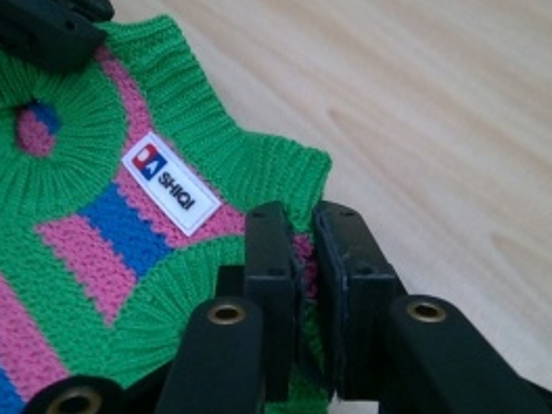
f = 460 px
Find the distance between the spot at (113, 262) and the camera. Answer in a sentence. Answer: It's roughly 13.1 cm from the lens.
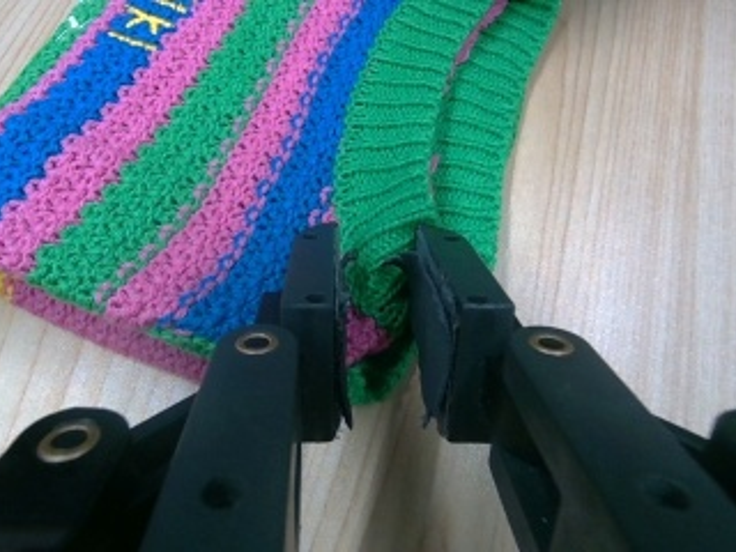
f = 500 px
Find the distance between the spot at (231, 198) and the camera. Answer in a sentence. Answer: It's roughly 10.6 cm from the lens.
